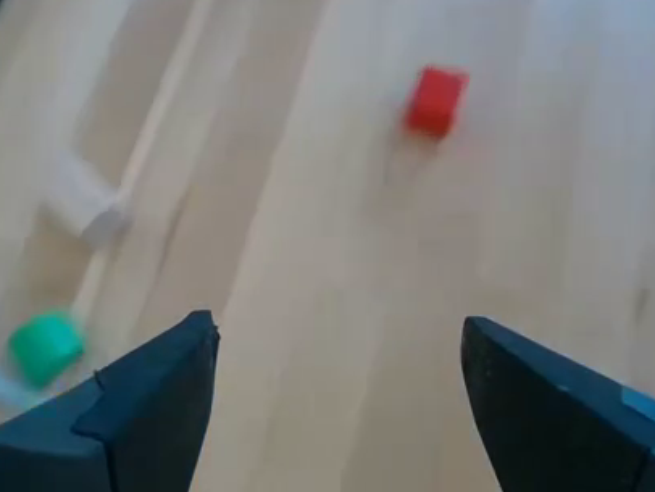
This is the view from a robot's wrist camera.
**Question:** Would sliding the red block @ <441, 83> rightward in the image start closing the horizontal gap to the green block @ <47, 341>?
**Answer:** No.

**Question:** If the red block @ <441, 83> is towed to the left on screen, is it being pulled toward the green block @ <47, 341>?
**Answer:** Yes.

